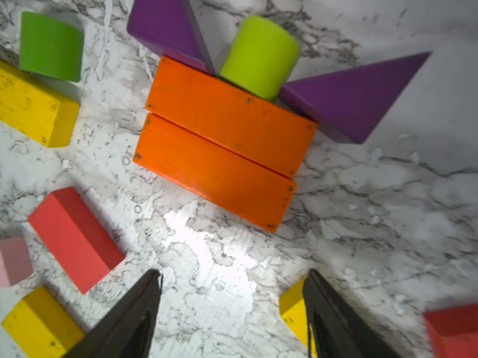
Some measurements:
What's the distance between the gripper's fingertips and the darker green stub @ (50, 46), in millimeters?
About 161 mm.
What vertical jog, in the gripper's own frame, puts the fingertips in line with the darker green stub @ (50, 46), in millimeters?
Up 91 mm.
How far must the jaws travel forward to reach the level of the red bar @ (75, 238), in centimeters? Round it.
About 4 cm.
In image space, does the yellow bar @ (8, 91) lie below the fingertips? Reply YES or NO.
NO.
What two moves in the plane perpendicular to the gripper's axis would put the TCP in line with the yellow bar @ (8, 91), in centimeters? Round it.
Left 14 cm and up 7 cm.
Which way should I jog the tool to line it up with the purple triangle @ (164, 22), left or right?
Left.
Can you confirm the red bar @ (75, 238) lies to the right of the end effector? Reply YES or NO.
NO.
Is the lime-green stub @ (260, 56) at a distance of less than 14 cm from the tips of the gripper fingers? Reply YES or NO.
YES.
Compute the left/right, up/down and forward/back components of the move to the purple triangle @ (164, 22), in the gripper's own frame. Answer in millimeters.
Left 32 mm, up 99 mm and forward 49 mm.
